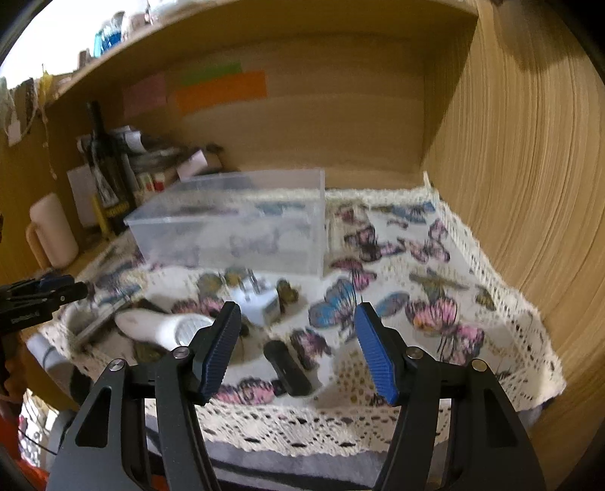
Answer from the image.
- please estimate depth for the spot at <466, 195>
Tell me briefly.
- Depth: 25.4 cm.
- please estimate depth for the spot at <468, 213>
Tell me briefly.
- Depth: 25.2 cm.
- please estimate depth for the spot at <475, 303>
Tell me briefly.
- Depth: 18.4 cm.
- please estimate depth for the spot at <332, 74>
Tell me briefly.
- Depth: 34.6 cm.
